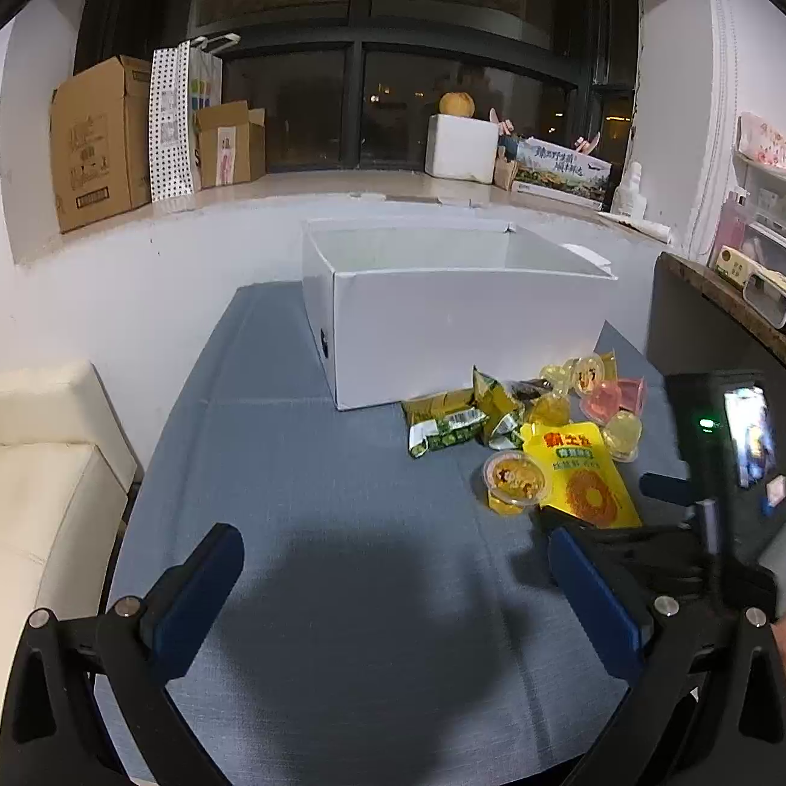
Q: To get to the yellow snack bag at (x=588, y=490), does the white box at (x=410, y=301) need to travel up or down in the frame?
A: down
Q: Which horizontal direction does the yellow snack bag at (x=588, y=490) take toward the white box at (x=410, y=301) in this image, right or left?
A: left
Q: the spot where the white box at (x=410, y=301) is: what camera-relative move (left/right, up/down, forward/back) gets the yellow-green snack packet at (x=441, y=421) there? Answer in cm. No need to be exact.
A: left by 2, then up by 9, then back by 2
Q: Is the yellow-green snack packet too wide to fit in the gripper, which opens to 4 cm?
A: yep
